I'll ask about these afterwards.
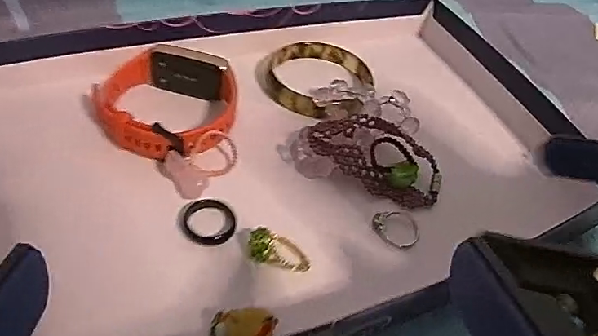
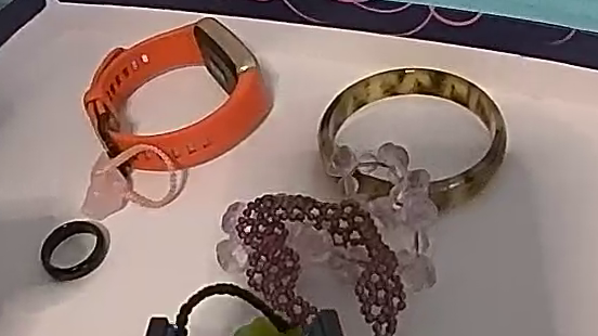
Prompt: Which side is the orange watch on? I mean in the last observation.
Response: left

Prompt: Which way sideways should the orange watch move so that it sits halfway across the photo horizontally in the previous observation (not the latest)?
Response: right

